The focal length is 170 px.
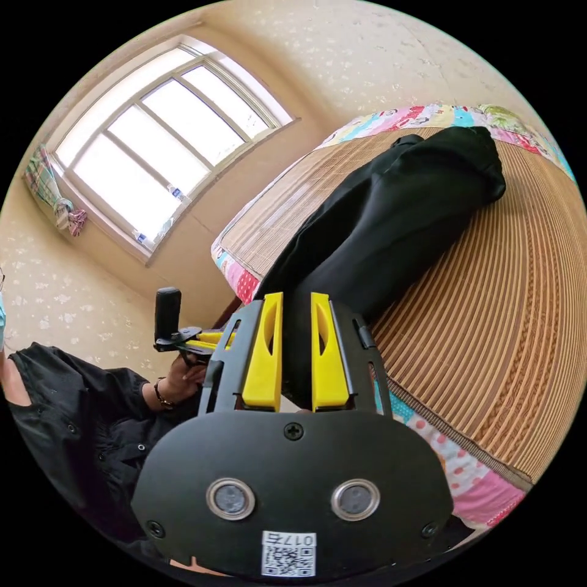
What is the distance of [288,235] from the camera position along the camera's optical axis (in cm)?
42.2

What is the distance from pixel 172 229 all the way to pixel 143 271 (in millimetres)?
435

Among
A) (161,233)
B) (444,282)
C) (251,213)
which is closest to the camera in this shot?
(444,282)

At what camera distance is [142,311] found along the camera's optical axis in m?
1.046

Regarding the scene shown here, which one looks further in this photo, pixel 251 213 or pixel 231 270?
pixel 251 213

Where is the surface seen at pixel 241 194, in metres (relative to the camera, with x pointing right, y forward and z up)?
(-0.445, 1.273, 0.907)

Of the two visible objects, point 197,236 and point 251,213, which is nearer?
point 251,213

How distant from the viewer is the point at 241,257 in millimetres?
544

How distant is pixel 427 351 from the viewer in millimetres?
133

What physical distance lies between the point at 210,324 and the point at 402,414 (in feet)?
6.175

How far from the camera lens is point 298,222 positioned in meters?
0.429

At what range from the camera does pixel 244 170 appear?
1.190m

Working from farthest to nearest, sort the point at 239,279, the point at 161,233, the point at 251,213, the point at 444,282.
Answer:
the point at 161,233 → the point at 251,213 → the point at 239,279 → the point at 444,282

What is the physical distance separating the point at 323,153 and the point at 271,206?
0.494 metres

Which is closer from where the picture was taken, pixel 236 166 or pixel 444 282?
pixel 444 282

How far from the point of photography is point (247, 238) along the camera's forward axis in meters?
0.608

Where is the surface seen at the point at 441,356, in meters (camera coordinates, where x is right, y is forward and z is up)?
(0.144, 0.122, -0.055)

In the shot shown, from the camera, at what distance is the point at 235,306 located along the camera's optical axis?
1.746 meters

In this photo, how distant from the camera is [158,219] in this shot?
1119 millimetres

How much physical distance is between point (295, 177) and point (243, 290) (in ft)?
2.170

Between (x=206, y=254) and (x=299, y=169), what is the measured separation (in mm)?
1042

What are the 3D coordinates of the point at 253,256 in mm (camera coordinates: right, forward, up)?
(-114, 479, 125)

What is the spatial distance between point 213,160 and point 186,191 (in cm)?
39.1
